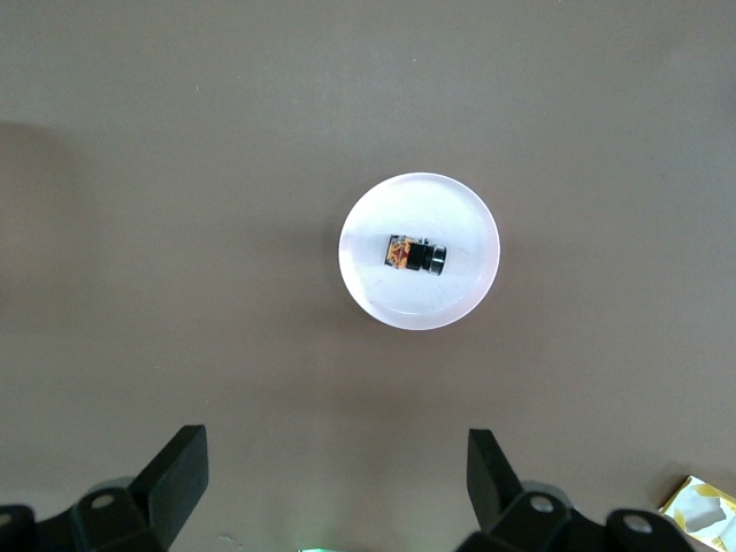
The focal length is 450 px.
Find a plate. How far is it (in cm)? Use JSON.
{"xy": [420, 206], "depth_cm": 51.4}
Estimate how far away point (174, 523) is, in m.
0.124
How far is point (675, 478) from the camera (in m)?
0.597
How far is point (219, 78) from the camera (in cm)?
48.4
